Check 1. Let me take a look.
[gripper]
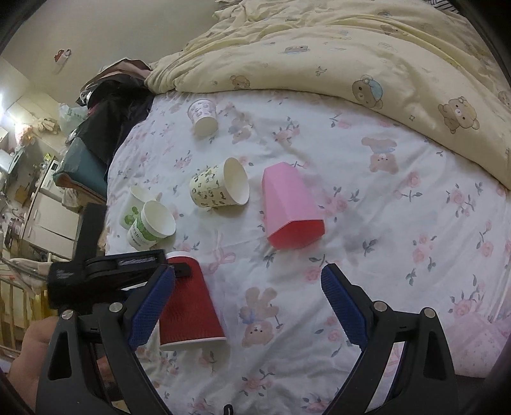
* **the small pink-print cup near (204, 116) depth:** 37.7 centimetres
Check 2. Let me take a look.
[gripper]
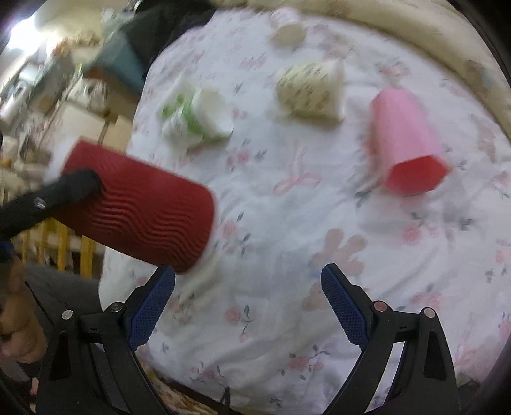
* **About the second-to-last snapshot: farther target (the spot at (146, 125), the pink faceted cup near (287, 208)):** the spot at (146, 125)
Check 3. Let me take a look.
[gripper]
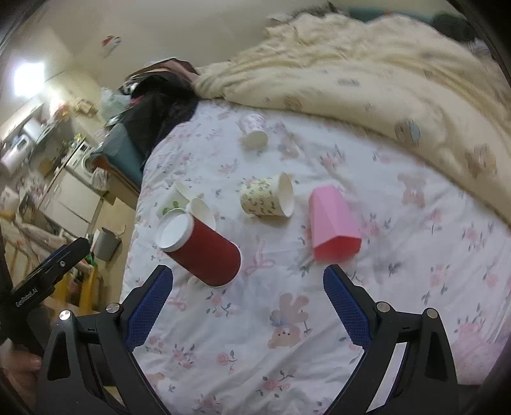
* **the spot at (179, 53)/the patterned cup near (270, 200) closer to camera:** the patterned cup near (270, 200)
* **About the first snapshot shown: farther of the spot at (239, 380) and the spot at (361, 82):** the spot at (361, 82)
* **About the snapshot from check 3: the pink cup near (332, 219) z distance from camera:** 21.9 centimetres
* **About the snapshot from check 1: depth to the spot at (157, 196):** 40.9 centimetres
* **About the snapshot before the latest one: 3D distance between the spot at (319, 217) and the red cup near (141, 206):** 15.2 centimetres
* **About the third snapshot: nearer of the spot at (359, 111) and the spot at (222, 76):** the spot at (359, 111)
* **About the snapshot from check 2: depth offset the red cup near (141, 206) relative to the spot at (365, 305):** 4.2 centimetres
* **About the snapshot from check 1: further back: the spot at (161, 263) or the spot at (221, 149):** the spot at (221, 149)
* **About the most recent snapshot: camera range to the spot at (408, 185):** 22.8 centimetres
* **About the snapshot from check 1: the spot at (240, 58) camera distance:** 36.6 centimetres
